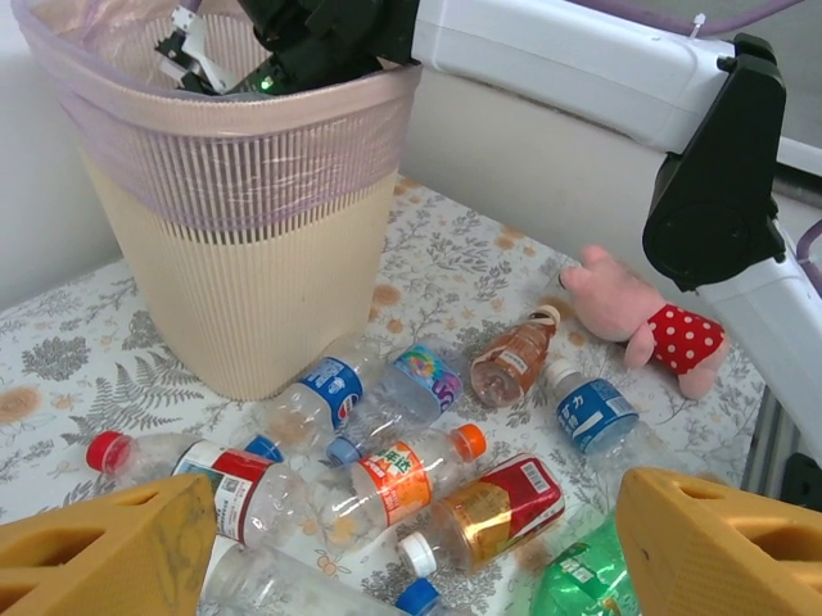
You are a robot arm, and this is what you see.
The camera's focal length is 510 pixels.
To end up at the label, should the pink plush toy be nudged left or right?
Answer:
left
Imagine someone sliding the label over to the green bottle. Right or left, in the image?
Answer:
right
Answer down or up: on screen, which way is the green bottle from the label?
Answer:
down
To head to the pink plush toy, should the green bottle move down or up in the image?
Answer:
up
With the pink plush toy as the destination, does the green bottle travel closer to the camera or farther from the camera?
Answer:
farther
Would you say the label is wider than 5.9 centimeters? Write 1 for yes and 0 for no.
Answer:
0
